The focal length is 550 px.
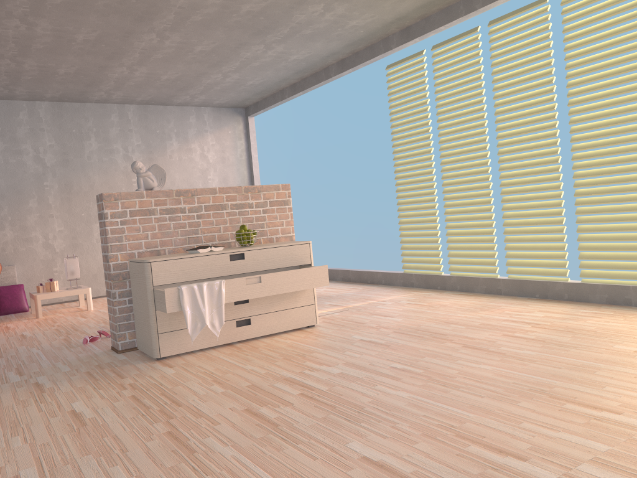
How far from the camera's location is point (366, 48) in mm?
5693

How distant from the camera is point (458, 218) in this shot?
491 centimetres

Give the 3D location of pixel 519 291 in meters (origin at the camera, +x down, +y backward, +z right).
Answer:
(0.42, -4.39, 1.60)

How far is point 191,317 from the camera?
10.5 feet

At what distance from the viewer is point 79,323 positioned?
5027 mm

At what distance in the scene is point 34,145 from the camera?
664 centimetres

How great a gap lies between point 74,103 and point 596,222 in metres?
6.05

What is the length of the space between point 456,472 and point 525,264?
304cm

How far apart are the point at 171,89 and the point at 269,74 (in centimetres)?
124

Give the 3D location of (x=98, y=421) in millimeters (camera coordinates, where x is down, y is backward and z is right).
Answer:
(770, -2325, -927)

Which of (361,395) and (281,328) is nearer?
(361,395)

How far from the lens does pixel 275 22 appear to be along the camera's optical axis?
472cm

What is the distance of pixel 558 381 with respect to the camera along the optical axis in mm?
2309

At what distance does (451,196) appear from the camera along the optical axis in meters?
4.95

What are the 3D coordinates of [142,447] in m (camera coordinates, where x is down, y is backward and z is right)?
(0.76, -2.00, -0.64)

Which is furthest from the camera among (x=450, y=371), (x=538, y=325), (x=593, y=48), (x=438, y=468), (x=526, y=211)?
(x=526, y=211)

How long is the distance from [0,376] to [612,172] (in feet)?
13.4

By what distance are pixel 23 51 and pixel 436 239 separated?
4087mm

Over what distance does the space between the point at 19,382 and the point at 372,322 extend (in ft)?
7.27

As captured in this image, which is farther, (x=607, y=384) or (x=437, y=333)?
(x=437, y=333)

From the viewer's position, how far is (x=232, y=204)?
4.07m

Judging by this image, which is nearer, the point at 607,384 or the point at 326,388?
the point at 607,384

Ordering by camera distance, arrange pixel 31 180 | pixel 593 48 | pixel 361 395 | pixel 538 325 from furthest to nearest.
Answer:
pixel 31 180, pixel 593 48, pixel 538 325, pixel 361 395
